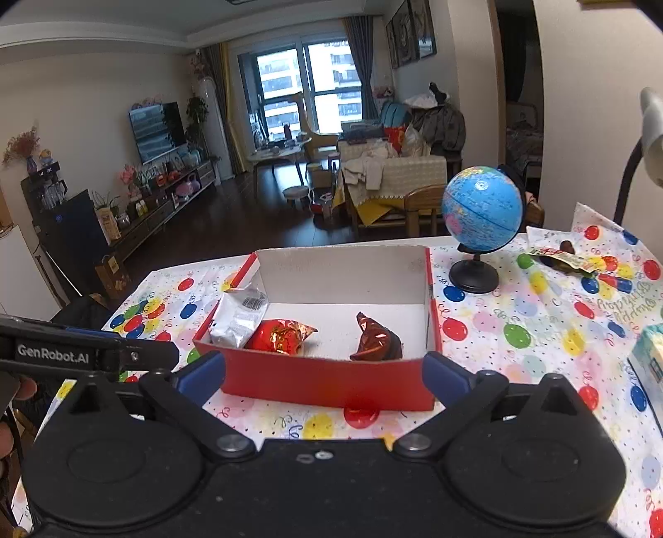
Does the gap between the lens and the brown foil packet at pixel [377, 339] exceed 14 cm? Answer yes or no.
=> Yes.
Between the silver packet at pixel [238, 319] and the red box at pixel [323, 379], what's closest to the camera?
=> The red box.
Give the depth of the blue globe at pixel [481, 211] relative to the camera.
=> 39.6 cm.
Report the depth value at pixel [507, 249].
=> 55.0 cm.
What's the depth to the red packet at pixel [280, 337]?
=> 38.7 cm.
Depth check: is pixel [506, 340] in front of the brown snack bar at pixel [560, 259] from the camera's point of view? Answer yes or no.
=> Yes.
